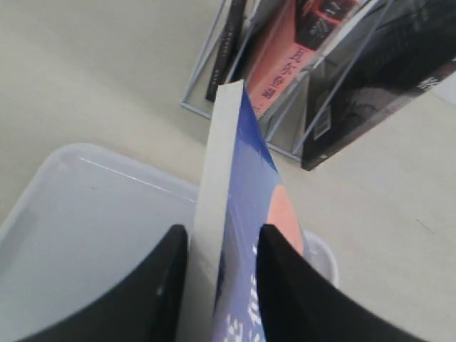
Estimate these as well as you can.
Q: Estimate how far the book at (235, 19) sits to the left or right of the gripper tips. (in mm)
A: right: 10
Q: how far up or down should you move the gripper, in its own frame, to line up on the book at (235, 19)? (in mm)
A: up: 76
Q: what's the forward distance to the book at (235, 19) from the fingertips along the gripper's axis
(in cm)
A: 21
